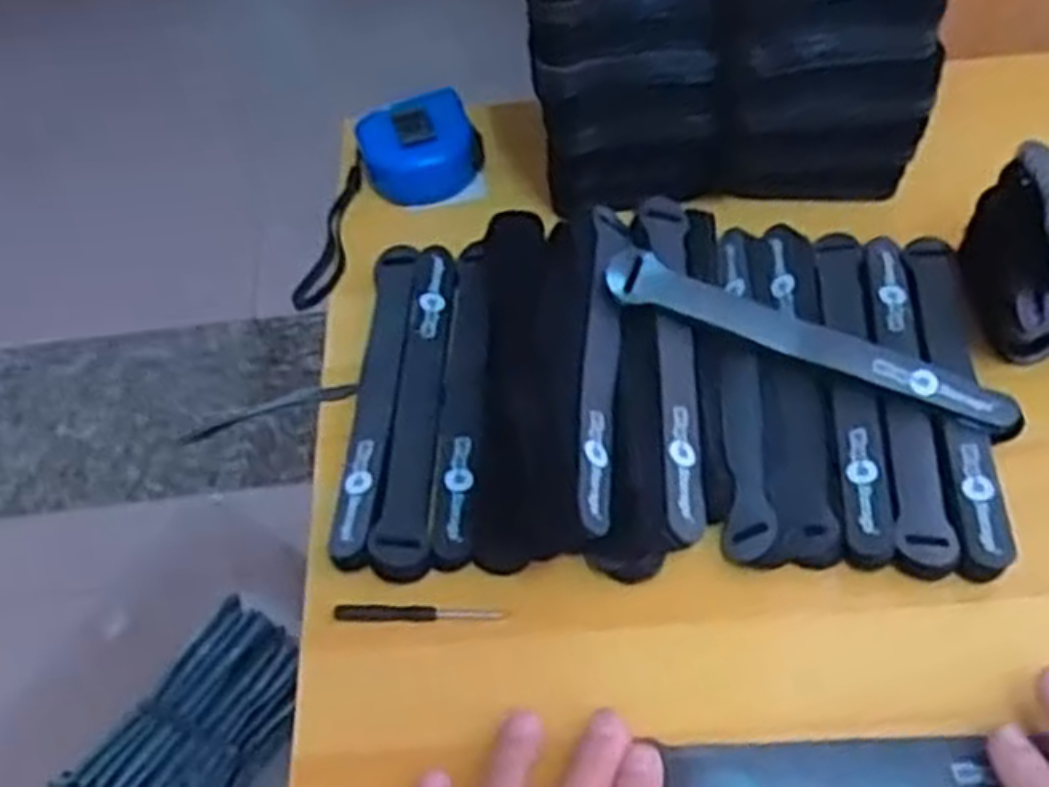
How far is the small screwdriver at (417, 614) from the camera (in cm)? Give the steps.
Opposite edges: (332, 613), (502, 613)
Real size across the view ≈ 7.6 cm
Apparent size = 502 - 332 = 170 px
Focal length ≈ 1090 px
Depth = focal length * real size / apparent size = 1090 * 7.6 / 170 = 48.7 cm
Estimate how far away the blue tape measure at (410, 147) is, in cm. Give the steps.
Opposite edges: (365, 170), (478, 133)
Real size across the view ≈ 7.3 cm
Apparent size = sqrt((478 - 365)^2 + (170 - 133)^2) = 119 px
Depth = focal length * real size / apparent size = 1090 * 7.3 / 119 = 66.9 cm
